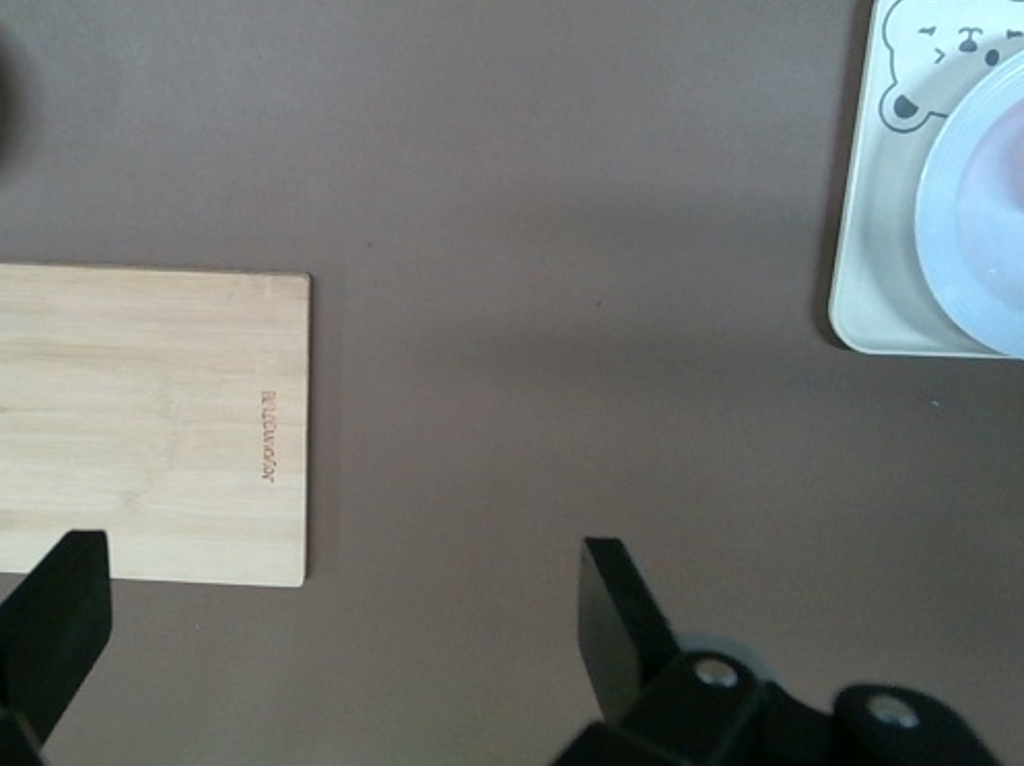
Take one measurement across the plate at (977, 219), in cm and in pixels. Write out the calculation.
Actual size ≈ 18.2 cm
Edge pixels: (981, 83), (981, 340)
Size in pixels = 340 − 83 = 257 px
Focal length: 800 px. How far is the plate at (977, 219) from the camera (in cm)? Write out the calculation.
Distance from the camera = focal length × actual size ÷ size in pixels = 800 × 18.2 ÷ 257 = 56.7 cm
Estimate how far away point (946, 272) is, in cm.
55.9
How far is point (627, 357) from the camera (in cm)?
57.5
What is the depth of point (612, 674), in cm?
12.6
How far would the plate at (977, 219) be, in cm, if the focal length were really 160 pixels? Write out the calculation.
Distance from the camera = focal length × actual size ÷ size in pixels = 160 × 18.2 ÷ 257 = 11.3 cm
